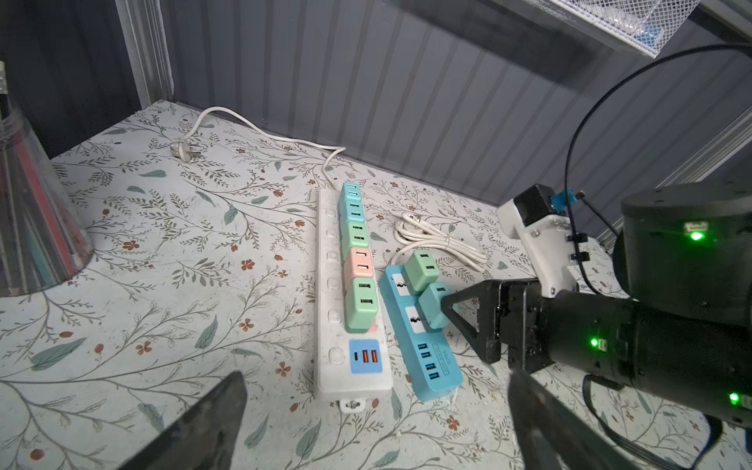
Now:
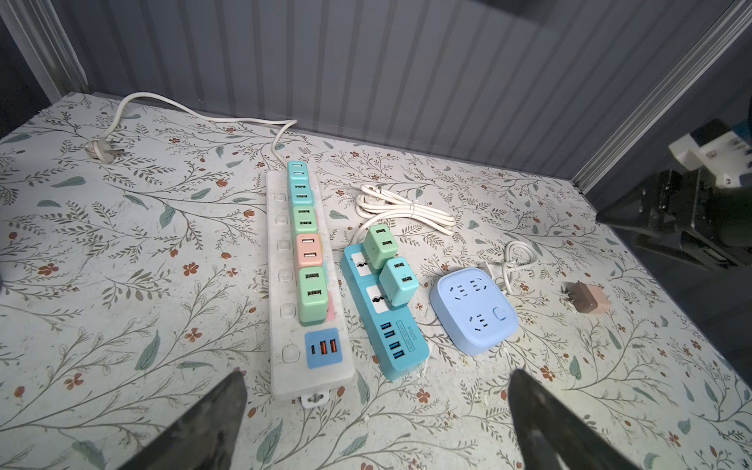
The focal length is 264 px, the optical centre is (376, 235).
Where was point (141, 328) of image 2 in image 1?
[203, 310]
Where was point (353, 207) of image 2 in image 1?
[391, 232]
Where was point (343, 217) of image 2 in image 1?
[382, 239]
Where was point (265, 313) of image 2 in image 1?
[310, 315]
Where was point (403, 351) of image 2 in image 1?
[438, 374]
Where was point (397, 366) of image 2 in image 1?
[433, 387]
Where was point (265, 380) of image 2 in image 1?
[307, 379]
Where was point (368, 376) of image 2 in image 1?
[401, 393]
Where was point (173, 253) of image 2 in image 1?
[233, 248]
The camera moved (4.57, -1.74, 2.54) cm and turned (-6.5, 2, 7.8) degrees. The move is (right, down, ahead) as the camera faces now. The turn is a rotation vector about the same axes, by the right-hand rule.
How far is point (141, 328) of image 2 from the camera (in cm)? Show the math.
In image 1: (203, 310)
Lens distortion: small
With the camera's turn undone = (203, 310) rotated by (6.5, -2, -7.8) degrees = (205, 303)
Parallax in x = 205 - 141 = 64 px
Pixels from centre = 205 - 376 = -171 px
Depth = (focal length * move right - pixels from centre * move ahead) / parallax = (264 * 4.57 - (-171) * 2.54) / 64 = (1206.48 - (-434.34)) / 64 = 1640.82 / 64 = 25.6 cm
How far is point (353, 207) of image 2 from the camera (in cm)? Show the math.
In image 1: (391, 232)
Lens distortion: small
With the camera's turn undone = (391, 232) rotated by (6.5, -2, -7.8) degrees = (379, 201)
Parallax in x = 379 - 353 = 26 px
Pixels from centre = 379 - 376 = 3 px
Depth = (focal length * move right - pixels from centre * move ahead) / parallax = (264 * 4.57 - 3 * 2.54) / 26 = (1206.48 - 7.62) / 26 = 1198.86 / 26 = 46.1 cm
